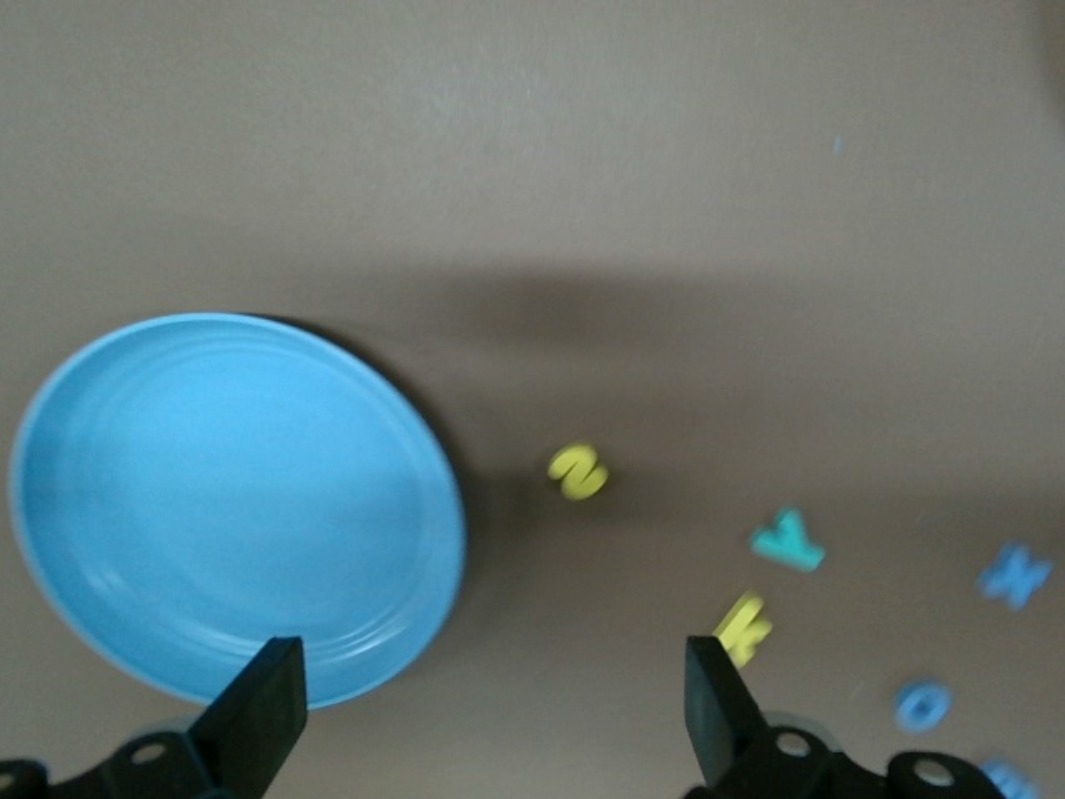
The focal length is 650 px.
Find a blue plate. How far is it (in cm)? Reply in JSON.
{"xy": [227, 486], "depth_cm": 29.7}
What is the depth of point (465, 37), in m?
0.251
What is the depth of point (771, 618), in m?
0.330
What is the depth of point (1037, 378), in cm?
29.4
